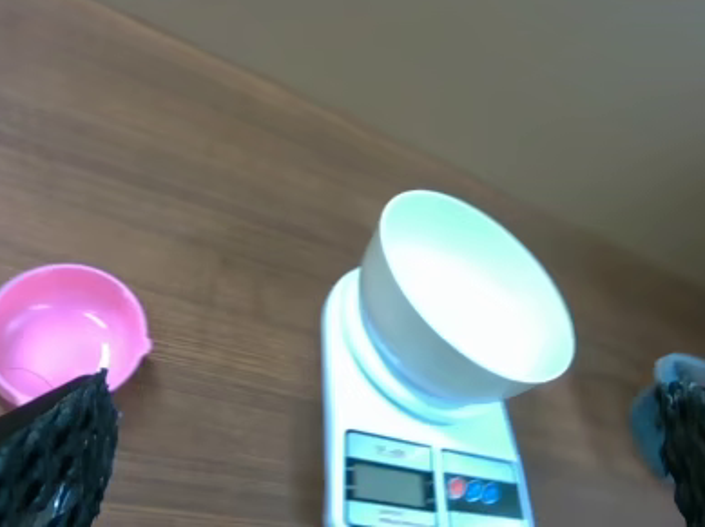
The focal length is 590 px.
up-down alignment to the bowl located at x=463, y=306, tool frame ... Down 21.6 centimeters
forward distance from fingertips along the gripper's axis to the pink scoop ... 18.2 centimeters
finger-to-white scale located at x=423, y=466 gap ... 30.8 centimeters
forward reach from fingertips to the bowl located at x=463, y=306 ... 32.4 centimeters
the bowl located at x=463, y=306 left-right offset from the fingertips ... Right 5.0 centimeters
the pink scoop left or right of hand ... Left
